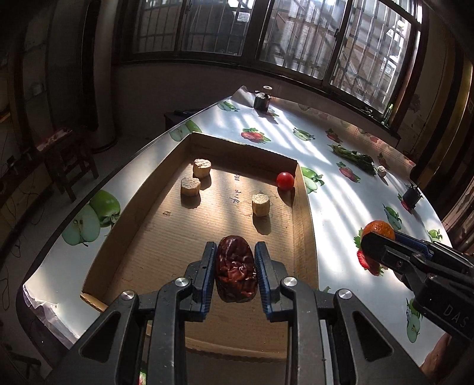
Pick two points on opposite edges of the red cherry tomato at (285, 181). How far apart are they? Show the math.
Physical span ≈ 3.0 cm
Edge pixels: (285, 172), (285, 190)
Span in the image = 190 - 172 = 18 px
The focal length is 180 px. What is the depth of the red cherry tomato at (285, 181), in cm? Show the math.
Depth = focal length · physical span / span in the image = 180 · 3.0 / 18 = 30.0 cm
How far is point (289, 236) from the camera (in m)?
0.235
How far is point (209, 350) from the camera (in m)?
0.098
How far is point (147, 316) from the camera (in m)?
0.062
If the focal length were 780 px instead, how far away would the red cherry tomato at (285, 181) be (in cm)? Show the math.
Depth = focal length · physical span / span in the image = 780 · 3.0 / 18 = 130.0 cm
